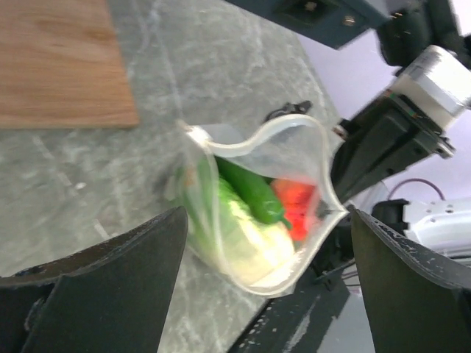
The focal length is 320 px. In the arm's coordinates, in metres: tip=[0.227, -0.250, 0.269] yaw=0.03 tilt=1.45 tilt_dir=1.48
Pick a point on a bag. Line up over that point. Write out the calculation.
Bag: at (262, 223)
Spot straight below the gripper: (91, 286)
Offset right in the picture ≈ 0.110 m
Offset up in the picture ≈ 0.063 m
Picture right, in the arm's axes = (cos(yaw), sin(yaw)) = (cos(0.03), sin(0.03)) = (1.000, 0.030)
Picture up, in the arm's axes = (-sin(yaw), cos(yaw)) = (-0.030, 1.000)
Move = offset right × picture right + offset up × picture up = 0.110 × (1.000, 0.030) + 0.063 × (-0.030, 1.000) = (0.108, 0.066) m
Goal = tip + move = (0.227, -0.250) + (0.108, 0.066) = (0.335, -0.184) m
Length of the move = √(0.108² + 0.066²) = 0.127 m
Lined up before moving (within 0.02 m)? 0.127 ≥ 0.02, so no
